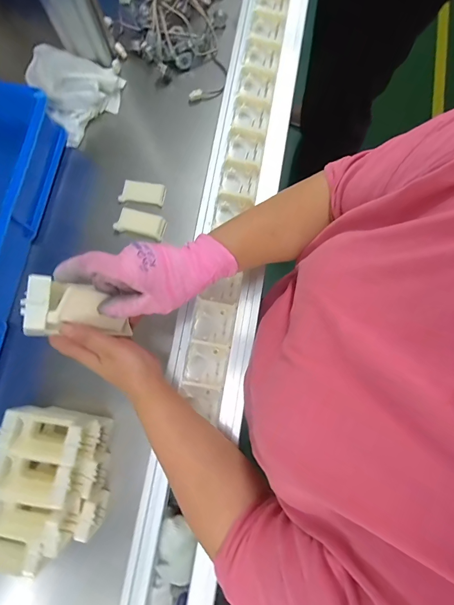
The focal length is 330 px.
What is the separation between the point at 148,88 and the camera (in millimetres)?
664

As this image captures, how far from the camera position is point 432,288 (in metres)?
0.196

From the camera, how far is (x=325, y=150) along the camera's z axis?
1.396 meters

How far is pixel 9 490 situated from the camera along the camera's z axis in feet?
1.403

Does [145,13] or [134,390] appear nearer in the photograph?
[134,390]

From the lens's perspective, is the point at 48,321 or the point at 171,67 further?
the point at 171,67

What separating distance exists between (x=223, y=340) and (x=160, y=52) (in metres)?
0.599

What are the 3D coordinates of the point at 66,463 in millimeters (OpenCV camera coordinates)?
(-204, 204, 413)

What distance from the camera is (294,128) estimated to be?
150.9 cm

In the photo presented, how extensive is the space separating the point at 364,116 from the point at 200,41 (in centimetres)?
81.8

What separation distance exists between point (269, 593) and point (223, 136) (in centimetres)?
49.1

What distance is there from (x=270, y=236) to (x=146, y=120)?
0.524m

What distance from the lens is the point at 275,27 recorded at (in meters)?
0.493

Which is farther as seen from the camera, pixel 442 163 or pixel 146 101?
pixel 146 101

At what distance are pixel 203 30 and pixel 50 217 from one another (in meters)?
0.508

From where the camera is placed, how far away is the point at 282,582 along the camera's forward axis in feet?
0.734

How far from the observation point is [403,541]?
0.523 ft

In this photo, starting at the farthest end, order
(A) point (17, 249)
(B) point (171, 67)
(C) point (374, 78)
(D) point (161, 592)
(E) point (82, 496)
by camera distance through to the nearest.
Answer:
(C) point (374, 78)
(B) point (171, 67)
(A) point (17, 249)
(E) point (82, 496)
(D) point (161, 592)

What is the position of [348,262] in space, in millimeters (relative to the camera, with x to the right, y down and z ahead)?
(92, -31, 247)

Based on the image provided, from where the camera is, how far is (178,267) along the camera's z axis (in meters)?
0.316

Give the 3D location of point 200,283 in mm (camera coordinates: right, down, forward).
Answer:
(-27, -19, 331)

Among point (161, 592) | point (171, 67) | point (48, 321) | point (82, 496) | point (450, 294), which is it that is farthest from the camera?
point (171, 67)

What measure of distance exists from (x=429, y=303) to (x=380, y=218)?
81 millimetres
